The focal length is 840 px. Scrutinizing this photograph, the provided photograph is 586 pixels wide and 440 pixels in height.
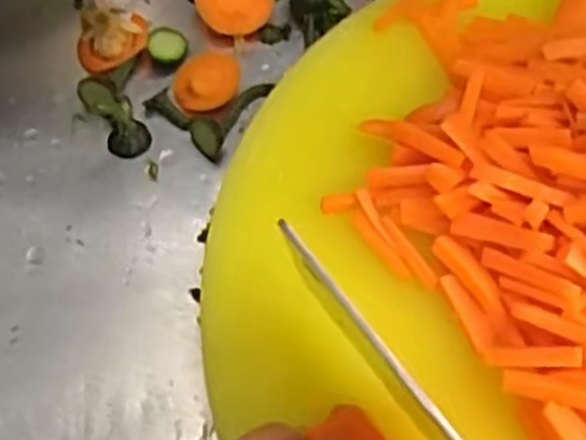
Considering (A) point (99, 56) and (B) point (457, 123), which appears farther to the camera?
(A) point (99, 56)

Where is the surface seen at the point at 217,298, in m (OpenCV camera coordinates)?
(-0.034, 0.034, 0.373)

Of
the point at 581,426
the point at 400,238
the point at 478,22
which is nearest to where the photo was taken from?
the point at 581,426

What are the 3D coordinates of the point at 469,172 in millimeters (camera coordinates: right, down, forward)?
(79, -22, 377)

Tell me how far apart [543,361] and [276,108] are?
172 millimetres

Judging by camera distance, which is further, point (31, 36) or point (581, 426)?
point (31, 36)

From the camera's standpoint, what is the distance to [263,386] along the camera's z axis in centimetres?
36.1

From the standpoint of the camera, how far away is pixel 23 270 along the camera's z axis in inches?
16.14

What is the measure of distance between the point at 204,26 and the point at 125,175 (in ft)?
0.32

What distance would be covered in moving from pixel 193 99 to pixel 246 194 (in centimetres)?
7.6

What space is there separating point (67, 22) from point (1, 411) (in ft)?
0.69

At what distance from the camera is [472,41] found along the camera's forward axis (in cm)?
42.6

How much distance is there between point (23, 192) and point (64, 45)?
8.8 cm

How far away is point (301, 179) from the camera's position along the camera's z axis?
1.316 ft

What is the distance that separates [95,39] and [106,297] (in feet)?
0.44

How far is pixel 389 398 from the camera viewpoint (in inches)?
14.39

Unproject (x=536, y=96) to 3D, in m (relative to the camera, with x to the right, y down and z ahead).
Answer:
(0.113, -0.057, 0.392)

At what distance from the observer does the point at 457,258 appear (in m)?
0.38

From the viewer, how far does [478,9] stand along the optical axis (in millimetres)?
434

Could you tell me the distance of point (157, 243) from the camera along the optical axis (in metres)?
0.42

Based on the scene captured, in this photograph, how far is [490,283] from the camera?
37.4 cm

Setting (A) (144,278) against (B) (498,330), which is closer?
(B) (498,330)

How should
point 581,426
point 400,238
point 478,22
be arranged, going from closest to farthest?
point 581,426 → point 400,238 → point 478,22
